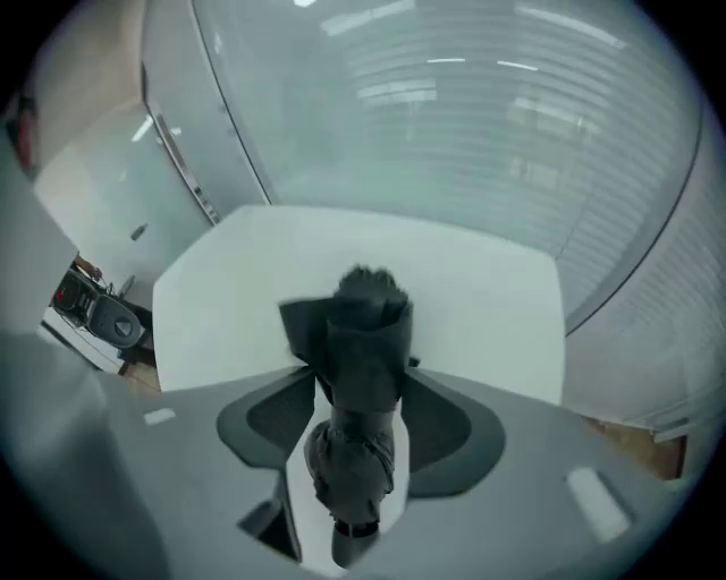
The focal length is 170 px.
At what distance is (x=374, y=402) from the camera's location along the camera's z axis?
0.276 feet

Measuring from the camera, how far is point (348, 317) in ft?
0.256

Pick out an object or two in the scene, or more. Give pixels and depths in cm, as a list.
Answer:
- umbrella [364,339]: 7.4 cm

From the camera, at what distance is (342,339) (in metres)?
0.075

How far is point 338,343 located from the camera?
7.5cm

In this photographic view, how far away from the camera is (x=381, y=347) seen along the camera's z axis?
0.075 m

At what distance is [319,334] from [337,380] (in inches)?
1.03

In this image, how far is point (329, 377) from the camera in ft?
0.272

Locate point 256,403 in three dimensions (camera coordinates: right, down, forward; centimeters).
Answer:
(-3.6, 4.0, 4.6)

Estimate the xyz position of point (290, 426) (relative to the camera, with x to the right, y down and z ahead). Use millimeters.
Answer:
(-34, 65, 64)

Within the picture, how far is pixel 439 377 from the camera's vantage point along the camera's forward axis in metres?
0.069

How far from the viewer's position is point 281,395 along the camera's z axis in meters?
0.058
